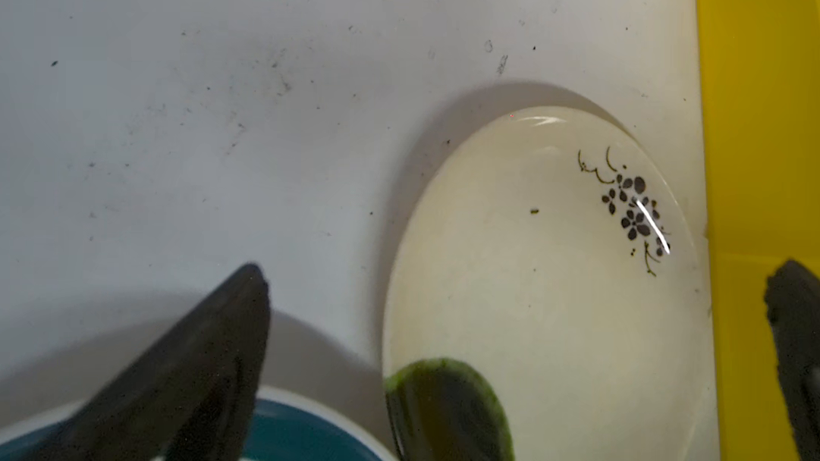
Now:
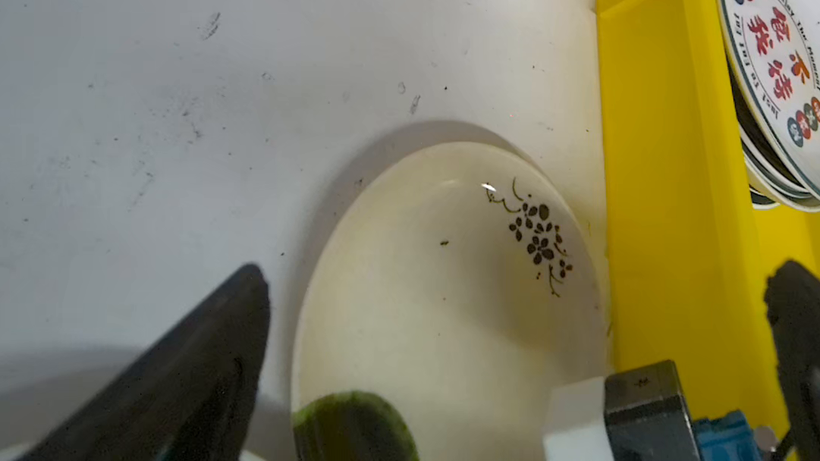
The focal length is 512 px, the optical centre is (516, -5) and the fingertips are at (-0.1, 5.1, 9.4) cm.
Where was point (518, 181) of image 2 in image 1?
[612, 151]
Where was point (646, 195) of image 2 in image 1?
[753, 173]
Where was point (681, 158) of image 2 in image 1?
[801, 136]
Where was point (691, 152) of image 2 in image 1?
[816, 130]
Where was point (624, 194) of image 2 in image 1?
[727, 170]
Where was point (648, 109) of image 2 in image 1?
[759, 80]
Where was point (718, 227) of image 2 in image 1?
out of view
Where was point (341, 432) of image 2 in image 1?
[432, 400]
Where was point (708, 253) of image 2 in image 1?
out of view
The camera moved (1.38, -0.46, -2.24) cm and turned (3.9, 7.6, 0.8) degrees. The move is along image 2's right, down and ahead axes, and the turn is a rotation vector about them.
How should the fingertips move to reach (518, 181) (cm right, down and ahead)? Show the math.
In image 1: (612, 151)
Lens distortion: small
With the camera's turn undone = (612, 151) rotated by (-3.9, -7.6, -0.8) degrees = (547, 186)
Disparity in x = 547 - 518 = 29 px
Pixels from centre = 547 - 516 = 31 px
Depth = (focal length × move right - pixels from centre × move ahead) / disparity = (512 × 1.38 - 31 × (-2.24)) / 29 = (706.56 - (-69.44)) / 29 = 776 / 29 = 26.8 cm
Right of the camera ≈ 0.1 cm
Down from the camera ≈ 9.1 cm
Offset = (right, down, depth) - fingertips = (0.1, 9.1, 26.8) - (-0.1, 5.1, 9.4) = (0.2, 4.0, 17.4) cm
Between the fingers? no
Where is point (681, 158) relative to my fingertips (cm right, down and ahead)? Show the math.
In image 1: (801, 136)
Lens distortion: small
With the camera's turn undone = (801, 136) rotated by (-3.9, -7.6, -0.8) degrees = (724, 161)
Disparity in x = 724 - 681 = 43 px
Pixels from centre = 724 - 516 = 208 px
Depth = (focal length × move right - pixels from centre × move ahead) / disparity = (512 × 1.38 - 208 × (-2.24)) / 43 = (706.56 - (-465.92)) / 43 = 1172.48 / 43 = 27.3 cm
Right of the camera ≈ 8.8 cm
Down from the camera ≈ 8.1 cm
Offset = (right, down, depth) - fingertips = (8.8, 8.1, 27.3) - (-0.1, 5.1, 9.4) = (8.9, 3.0, 17.9) cm
Between the fingers? no
